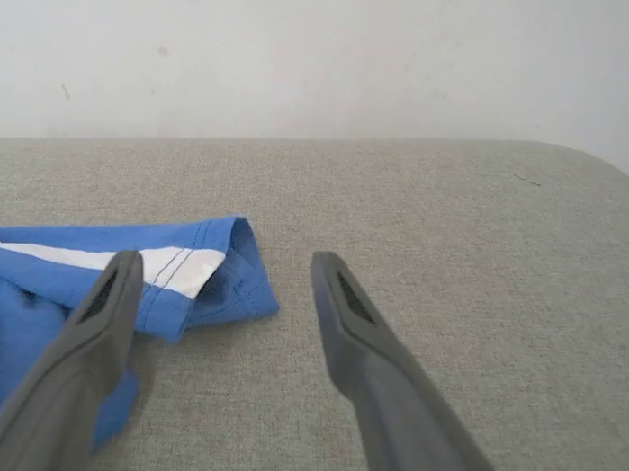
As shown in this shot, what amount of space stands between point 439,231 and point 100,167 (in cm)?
26.2

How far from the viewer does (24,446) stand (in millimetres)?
58

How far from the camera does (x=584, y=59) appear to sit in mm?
519

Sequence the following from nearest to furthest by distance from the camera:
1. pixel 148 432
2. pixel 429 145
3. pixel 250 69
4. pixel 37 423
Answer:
pixel 37 423, pixel 148 432, pixel 429 145, pixel 250 69

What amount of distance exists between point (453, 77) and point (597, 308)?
316 millimetres

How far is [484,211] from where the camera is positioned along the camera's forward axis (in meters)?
0.348

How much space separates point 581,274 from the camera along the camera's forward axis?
31.0 centimetres

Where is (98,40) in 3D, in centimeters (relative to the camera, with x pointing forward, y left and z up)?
(44.2, 23.5, 21.4)

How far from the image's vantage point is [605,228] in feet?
1.170

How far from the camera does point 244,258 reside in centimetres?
24.6

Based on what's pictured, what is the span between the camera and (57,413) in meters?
0.065

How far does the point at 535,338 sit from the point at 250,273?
0.502 ft

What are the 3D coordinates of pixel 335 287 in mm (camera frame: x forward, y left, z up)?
(99, -4, -11)

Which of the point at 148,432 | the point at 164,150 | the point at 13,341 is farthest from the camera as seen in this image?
the point at 164,150

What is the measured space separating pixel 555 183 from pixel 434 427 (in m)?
0.383

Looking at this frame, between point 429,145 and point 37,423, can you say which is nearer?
point 37,423

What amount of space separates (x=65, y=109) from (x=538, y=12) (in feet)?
1.742

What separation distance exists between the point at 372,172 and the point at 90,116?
1.165 ft

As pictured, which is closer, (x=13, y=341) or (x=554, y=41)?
(x=13, y=341)

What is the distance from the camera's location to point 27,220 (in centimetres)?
27.1

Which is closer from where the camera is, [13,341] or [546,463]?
[13,341]

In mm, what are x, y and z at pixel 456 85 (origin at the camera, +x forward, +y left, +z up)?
(525, -156, 168)

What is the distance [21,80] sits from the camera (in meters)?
0.460
